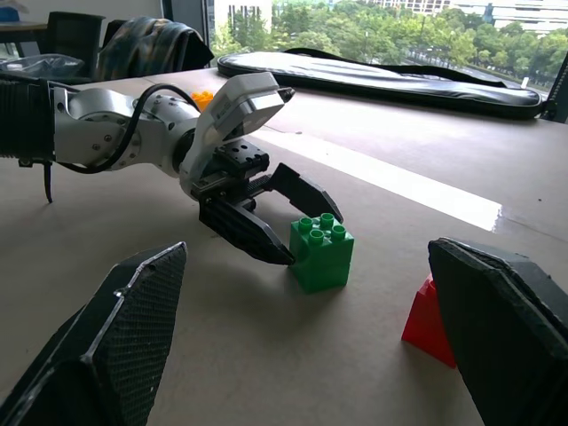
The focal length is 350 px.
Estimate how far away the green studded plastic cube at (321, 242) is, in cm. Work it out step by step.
Real size ≈ 4.9 cm
Endpoints: (320, 217), (323, 289)
Apparent size = √((323 − 320)² + (289 − 217)²) = 72 px
Distance = focal length × real size ÷ apparent size = 350 × 4.9 ÷ 72 = 23.8 cm
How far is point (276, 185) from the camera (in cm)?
30.4
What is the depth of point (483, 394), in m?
0.073
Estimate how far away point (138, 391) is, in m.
0.070
